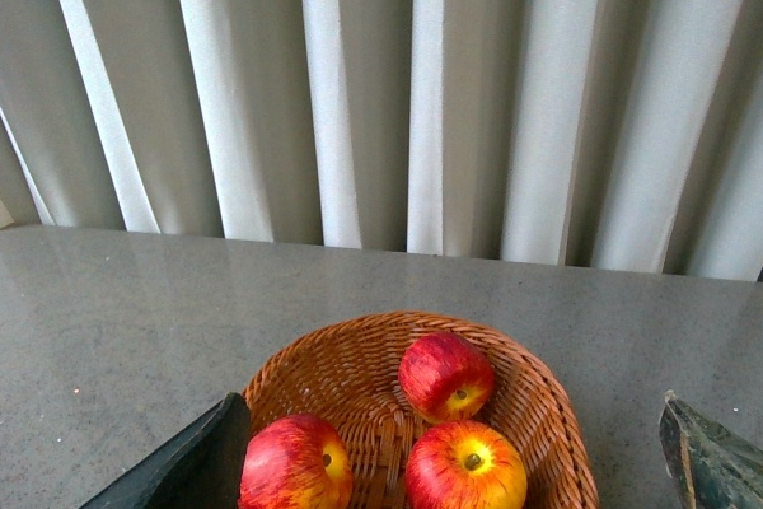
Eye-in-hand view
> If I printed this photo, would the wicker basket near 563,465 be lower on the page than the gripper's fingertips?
Yes.
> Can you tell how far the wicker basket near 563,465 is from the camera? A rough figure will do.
Approx. 12 inches.
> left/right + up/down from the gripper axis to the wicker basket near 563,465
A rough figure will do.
Right: 3 inches / down: 7 inches.
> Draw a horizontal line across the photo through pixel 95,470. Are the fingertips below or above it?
Above.
